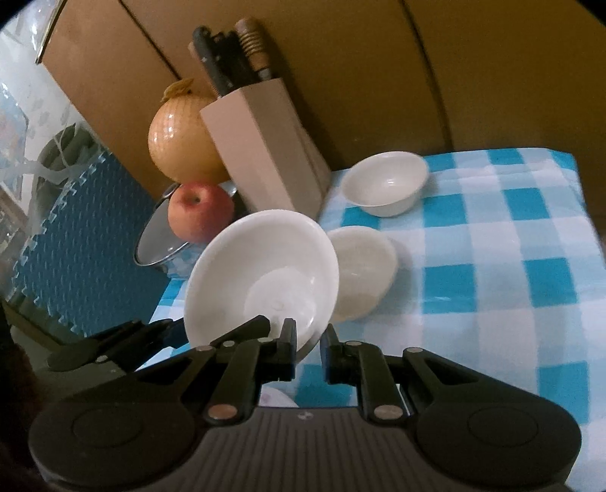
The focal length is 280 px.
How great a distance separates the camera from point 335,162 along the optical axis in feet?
1.534

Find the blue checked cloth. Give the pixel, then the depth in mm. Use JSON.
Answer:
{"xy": [492, 265], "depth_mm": 239}

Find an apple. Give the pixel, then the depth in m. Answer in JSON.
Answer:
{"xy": [200, 211], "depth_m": 0.313}

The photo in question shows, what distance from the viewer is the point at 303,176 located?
0.385m

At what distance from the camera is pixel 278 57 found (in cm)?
33.4

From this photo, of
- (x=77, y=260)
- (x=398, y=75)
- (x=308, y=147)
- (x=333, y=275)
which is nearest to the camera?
(x=333, y=275)

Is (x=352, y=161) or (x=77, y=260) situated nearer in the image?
(x=352, y=161)

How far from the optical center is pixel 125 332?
16.6 centimetres

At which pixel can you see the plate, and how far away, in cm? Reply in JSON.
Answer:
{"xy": [276, 398], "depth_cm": 24.3}

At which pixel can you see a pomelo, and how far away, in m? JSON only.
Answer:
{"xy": [181, 148], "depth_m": 0.344}

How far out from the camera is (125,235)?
74.6 centimetres

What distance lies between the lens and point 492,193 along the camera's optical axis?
11.36 inches

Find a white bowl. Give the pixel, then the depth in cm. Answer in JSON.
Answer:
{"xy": [384, 181], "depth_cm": 37.2}

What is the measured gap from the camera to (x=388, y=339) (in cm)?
25.0

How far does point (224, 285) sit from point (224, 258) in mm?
19

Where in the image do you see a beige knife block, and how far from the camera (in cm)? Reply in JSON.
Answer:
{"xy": [264, 144], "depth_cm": 31.2}

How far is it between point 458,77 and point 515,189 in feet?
0.556

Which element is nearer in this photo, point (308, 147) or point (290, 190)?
point (290, 190)

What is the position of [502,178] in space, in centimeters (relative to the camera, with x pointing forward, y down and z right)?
(29.5, -11.6, 26.5)

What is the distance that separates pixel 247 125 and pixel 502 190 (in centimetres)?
32.5

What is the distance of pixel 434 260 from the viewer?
0.909 feet

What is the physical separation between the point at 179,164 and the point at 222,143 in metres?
0.082

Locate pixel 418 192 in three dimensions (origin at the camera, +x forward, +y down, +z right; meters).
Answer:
(0.306, -0.085, 0.136)
